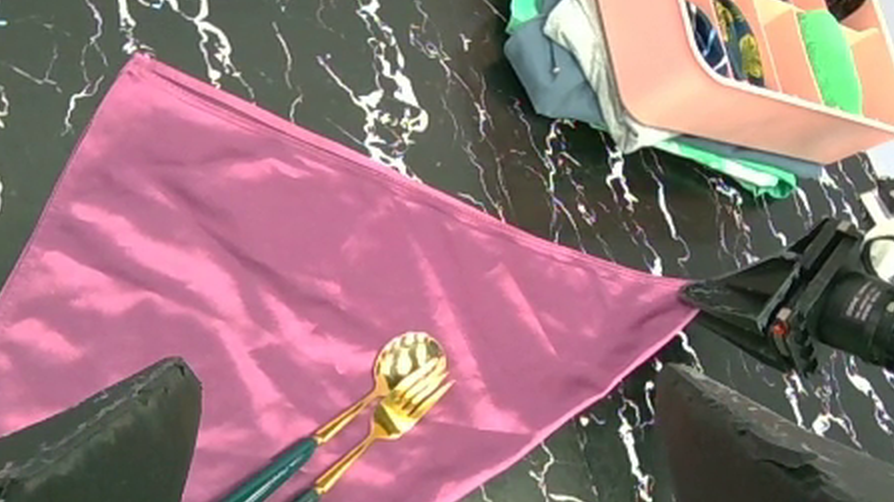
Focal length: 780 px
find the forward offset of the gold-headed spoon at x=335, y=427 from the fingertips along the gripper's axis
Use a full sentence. In the pointing direction, the distance still to close between the jaws and the gold-headed spoon at x=335, y=427 is 14.6 cm.
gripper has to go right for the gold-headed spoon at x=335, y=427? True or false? False.
